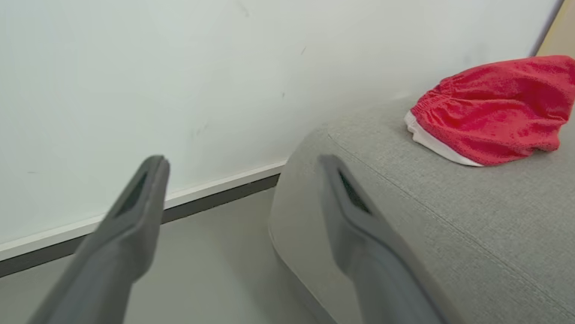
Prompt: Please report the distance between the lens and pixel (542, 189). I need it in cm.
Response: I'd estimate 45 cm.

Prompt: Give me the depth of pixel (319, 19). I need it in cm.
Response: About 72 cm.

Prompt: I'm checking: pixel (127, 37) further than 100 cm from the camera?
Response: No.

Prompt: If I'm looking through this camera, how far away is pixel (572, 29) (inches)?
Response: 51 in, roughly.

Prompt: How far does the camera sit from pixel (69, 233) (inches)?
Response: Pixel (69, 233) sits about 24 in away.

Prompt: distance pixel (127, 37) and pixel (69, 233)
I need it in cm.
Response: Around 36 cm.

